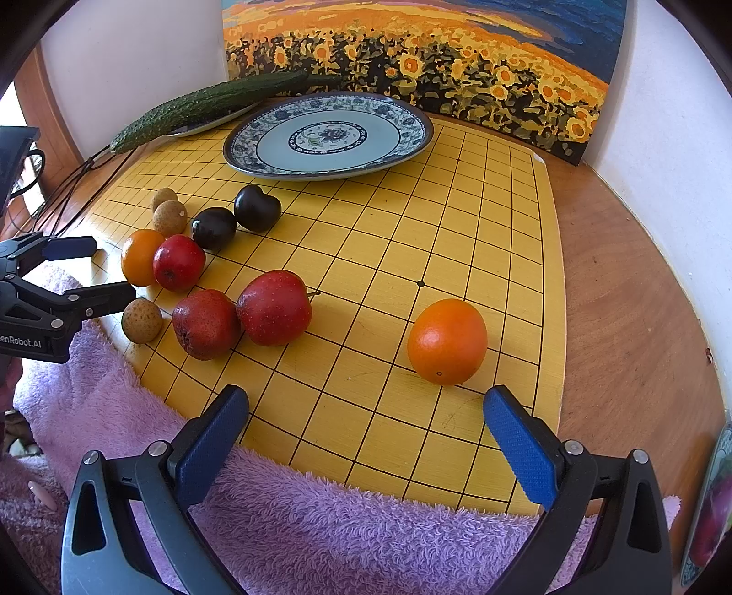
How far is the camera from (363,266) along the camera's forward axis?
0.15 m

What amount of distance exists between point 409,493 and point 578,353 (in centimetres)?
11.9

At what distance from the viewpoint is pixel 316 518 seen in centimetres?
7.3

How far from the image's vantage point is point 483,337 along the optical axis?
10.0cm

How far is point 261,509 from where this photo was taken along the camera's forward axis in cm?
7.3

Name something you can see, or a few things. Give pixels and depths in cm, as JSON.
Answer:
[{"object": "patterned blue plate", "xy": [403, 137], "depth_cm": 20.4}, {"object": "yellow grid board", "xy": [458, 220], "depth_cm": 16.5}]

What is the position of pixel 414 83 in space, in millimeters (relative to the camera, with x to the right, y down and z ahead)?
(53, -252, 241)

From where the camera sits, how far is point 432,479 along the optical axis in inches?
3.77

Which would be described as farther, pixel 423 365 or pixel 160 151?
pixel 160 151

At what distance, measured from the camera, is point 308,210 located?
16.8 cm

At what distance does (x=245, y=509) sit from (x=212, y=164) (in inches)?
10.20

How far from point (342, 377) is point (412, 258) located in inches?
2.90

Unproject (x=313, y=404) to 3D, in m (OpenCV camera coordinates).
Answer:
(-0.023, 0.041, 0.111)

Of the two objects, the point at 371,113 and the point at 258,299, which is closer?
the point at 258,299

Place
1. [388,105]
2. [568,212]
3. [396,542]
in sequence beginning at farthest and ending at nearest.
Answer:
[388,105] → [568,212] → [396,542]

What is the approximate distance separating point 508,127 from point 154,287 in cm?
36.3

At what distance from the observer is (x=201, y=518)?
6.8cm

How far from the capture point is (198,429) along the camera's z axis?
0.07 meters
